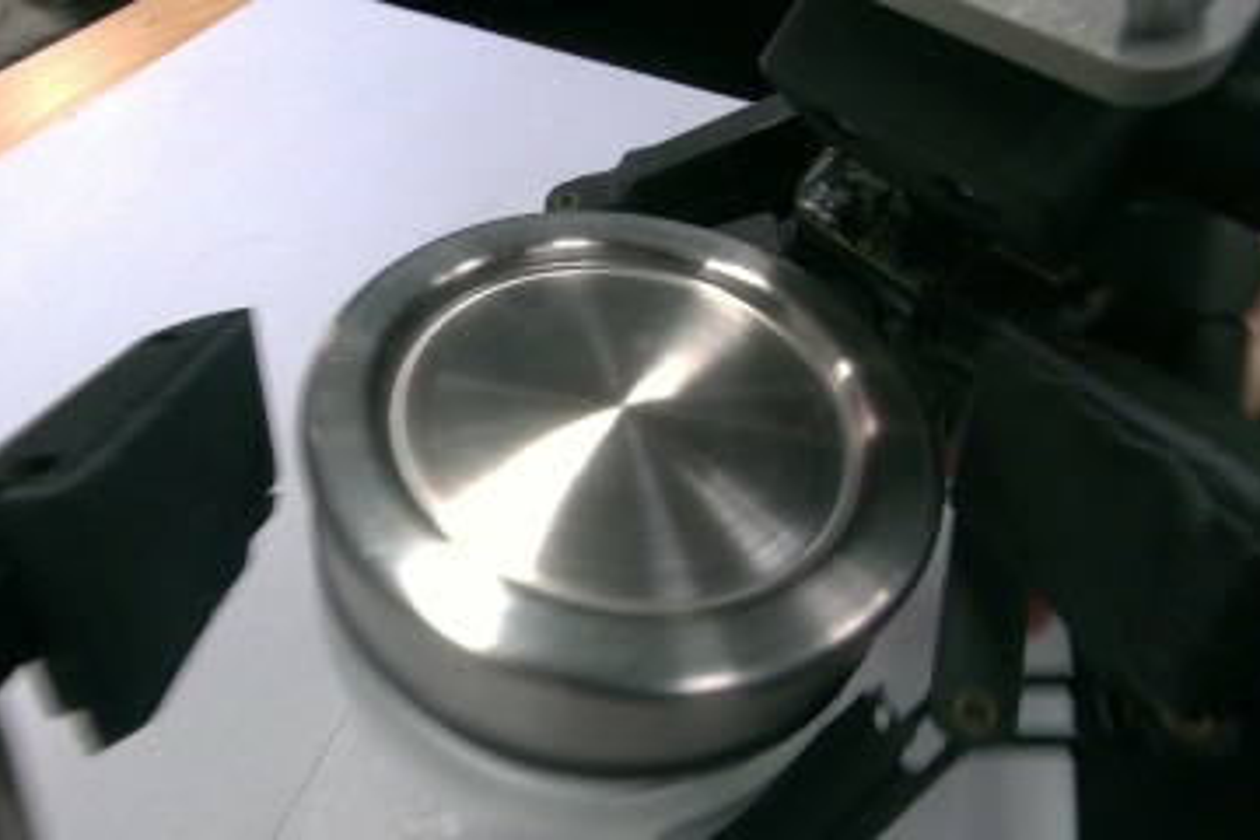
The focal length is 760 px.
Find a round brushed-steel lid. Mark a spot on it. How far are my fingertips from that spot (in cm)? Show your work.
Where the fingertips would meet: at (600, 387), depth ≈ 10.8 cm
Round brushed-steel lid: at (621, 446), depth ≈ 8.3 cm
Ahead = object depth - fingertip depth = 8.3 - 10.8 = -2.5 cm
Right of the fingertips ≈ 0.1 cm
Down from the fingertips ≈ 0.7 cm
Distance = sqrt(ahead^2 + right^2 + down^2) = sqrt((-2.5)^2 + 0.1^2 + 0.7^2) = 2.6 cm
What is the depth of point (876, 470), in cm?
9.0
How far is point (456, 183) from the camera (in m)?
0.382
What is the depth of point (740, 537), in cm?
8.3
